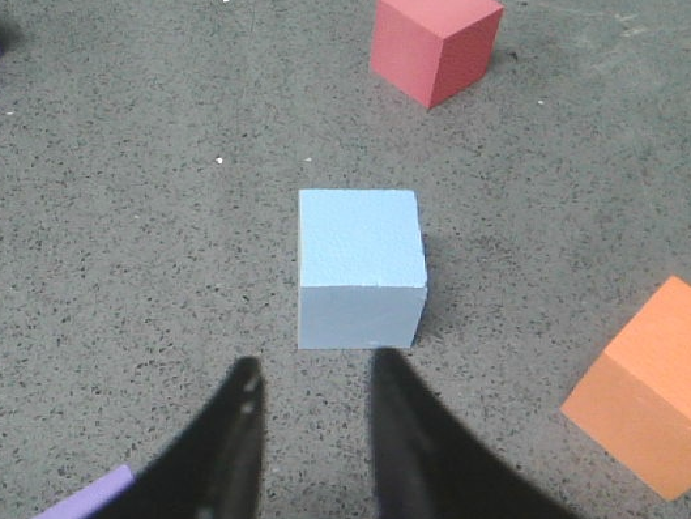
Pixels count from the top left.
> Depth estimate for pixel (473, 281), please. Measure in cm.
Pixel (473, 281) sits about 37.1 centimetres away.
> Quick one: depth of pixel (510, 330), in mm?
354 millimetres from the camera.
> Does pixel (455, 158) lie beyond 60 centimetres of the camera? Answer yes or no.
no
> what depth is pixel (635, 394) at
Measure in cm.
Pixel (635, 394) sits about 28.0 centimetres away.
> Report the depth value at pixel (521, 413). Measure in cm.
Approximately 32.7 centimetres.
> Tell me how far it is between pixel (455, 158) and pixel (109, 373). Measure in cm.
I get 25.1 centimetres.
